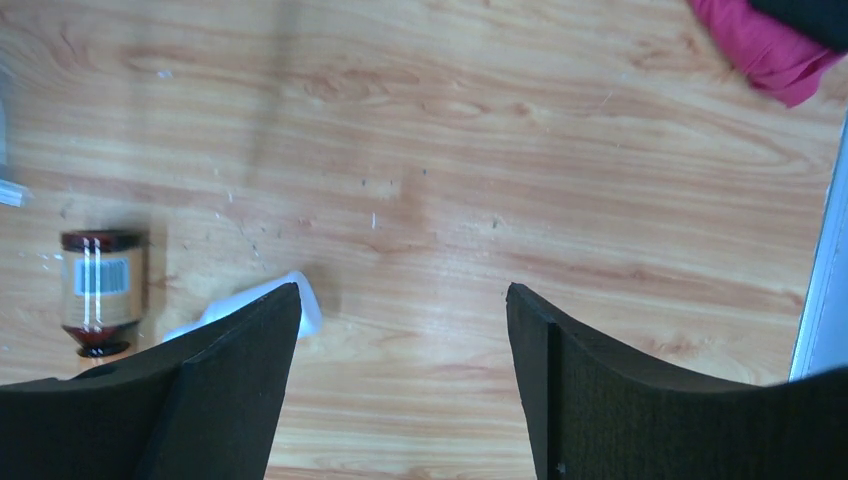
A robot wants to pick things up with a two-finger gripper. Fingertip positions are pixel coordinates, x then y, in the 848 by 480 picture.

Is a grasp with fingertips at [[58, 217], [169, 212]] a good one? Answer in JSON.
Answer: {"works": false, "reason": "slips"}

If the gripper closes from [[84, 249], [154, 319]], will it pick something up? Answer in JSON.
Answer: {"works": false, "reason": "finger_hits_object"}

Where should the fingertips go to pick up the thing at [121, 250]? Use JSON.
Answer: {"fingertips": [[59, 289], [175, 288]]}

